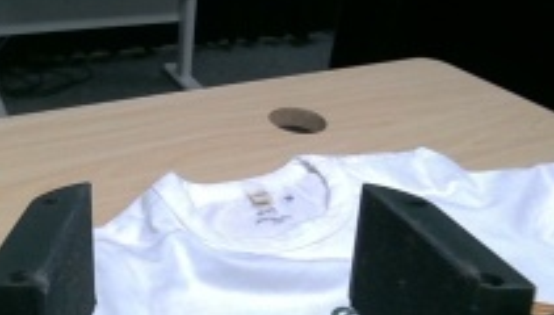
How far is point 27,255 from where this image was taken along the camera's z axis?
0.070 metres

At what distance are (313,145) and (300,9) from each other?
2370 mm

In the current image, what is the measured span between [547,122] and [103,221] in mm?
433

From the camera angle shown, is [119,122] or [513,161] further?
[513,161]

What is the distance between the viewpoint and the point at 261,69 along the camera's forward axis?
251.3cm

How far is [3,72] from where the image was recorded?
6.974ft

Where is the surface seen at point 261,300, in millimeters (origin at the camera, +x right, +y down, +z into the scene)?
(-9, 77, 304)

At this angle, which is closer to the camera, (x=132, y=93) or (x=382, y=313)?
(x=382, y=313)

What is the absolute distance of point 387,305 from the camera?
0.312 feet

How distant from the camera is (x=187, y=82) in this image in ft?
7.188

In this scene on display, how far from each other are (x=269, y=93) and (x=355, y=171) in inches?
6.02

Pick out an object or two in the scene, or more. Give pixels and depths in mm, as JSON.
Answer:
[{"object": "T-shirt", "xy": [211, 308], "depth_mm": 293}]

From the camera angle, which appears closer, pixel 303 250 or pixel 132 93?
pixel 303 250

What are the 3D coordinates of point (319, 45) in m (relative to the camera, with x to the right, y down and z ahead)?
(0.189, -0.539, 2.876)

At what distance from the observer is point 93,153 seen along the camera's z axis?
0.407 m

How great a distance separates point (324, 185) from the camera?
416 mm

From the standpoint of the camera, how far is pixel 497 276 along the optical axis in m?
0.076

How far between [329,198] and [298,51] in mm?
2447
